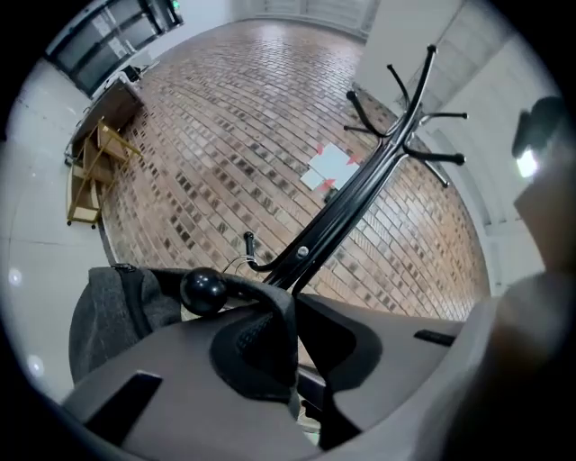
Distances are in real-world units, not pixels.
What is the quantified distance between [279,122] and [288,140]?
155 millimetres

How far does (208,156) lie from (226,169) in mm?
160

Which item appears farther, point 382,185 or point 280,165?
point 280,165

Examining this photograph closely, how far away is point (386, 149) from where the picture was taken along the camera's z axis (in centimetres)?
18.0

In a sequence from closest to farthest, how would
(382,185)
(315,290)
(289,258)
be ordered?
(289,258), (382,185), (315,290)

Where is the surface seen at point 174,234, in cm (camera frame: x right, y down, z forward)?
(-59.9, 2.4, 58.4)

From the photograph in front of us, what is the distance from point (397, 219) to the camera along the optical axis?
63.8 cm

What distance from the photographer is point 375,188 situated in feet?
0.610

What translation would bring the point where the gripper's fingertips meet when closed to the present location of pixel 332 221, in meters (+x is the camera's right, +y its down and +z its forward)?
(0.045, -0.063, 0.052)

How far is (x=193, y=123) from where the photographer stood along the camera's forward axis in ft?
2.168

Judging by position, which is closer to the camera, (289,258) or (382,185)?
(289,258)

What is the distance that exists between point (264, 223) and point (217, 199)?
26.8 cm

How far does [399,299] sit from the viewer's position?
0.595 meters

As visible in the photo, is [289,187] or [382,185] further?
[289,187]

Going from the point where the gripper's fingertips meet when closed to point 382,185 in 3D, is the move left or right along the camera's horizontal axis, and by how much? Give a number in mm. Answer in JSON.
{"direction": "right", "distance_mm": 144}

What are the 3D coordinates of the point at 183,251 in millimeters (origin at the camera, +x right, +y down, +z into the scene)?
(-533, 110, 578)

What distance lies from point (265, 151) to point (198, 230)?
523mm

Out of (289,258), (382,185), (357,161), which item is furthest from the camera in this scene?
(357,161)

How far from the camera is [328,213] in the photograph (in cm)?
16.6

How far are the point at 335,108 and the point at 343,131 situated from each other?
0.225 metres

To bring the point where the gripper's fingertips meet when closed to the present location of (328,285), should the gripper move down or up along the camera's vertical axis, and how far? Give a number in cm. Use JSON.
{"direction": "down", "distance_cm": 20.8}

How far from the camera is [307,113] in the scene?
27.11 inches

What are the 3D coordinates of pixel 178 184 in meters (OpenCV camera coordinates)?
(-0.615, -0.256, 0.613)

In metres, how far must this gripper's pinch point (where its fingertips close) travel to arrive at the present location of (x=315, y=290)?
0.540

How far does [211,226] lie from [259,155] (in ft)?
1.421

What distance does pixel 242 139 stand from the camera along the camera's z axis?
2.147 ft

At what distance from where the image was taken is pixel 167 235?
0.582 metres
